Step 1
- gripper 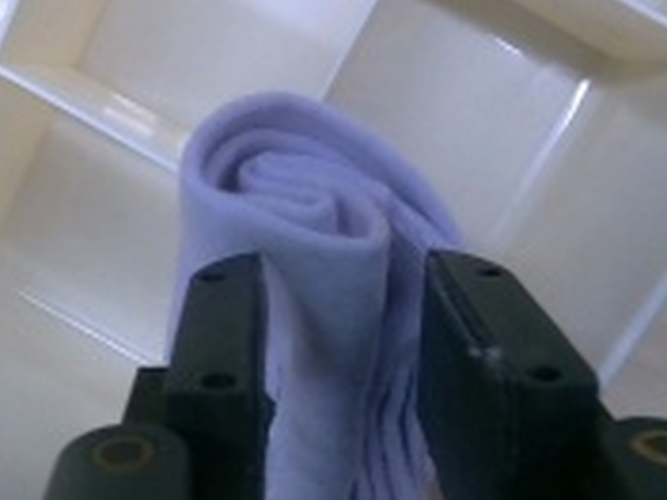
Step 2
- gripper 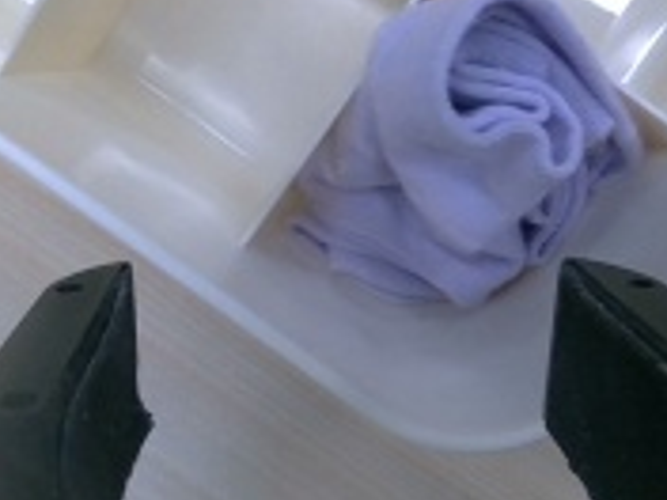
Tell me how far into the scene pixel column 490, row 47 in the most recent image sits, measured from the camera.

13.9 cm.

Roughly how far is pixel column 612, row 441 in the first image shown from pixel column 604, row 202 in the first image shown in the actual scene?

9.6 cm.

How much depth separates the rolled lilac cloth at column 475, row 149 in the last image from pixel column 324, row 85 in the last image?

6.2 cm.

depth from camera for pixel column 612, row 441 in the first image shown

7.2 cm.

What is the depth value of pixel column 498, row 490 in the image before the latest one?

7.7 cm.

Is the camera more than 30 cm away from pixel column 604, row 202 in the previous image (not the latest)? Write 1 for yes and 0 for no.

0

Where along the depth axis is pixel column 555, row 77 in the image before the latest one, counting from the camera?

19.2 cm.

